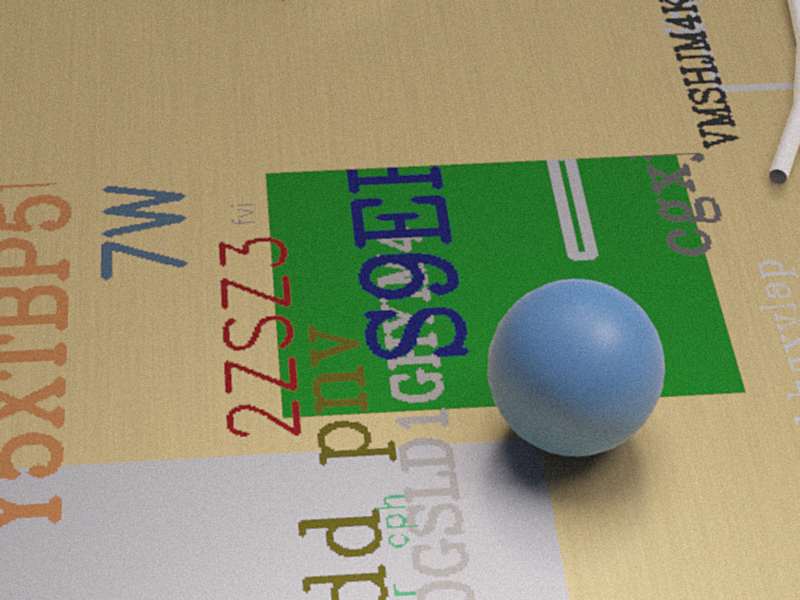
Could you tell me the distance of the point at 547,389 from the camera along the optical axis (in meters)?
0.520

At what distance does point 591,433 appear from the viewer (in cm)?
52.4

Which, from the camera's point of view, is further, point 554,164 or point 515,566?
point 554,164

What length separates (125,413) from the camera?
0.556 meters

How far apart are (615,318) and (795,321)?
81 mm

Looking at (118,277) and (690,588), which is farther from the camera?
(118,277)

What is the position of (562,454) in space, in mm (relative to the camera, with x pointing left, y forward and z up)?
(-39, 536, -37)

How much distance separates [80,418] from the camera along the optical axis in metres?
0.555

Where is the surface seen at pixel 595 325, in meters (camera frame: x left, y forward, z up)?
(-0.046, 0.521, -0.006)

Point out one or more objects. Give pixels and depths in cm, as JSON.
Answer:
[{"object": "ball", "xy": [576, 367], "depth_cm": 51.8}]

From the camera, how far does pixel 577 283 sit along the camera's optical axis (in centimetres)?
53.3

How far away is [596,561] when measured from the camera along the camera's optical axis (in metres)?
0.521

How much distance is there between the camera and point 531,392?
52.2 cm

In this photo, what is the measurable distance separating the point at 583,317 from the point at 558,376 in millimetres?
15

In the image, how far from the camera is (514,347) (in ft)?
1.724

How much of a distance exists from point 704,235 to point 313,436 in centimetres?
13.1

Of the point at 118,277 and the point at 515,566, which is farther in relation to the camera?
the point at 118,277

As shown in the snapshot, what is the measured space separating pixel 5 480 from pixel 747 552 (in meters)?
0.179
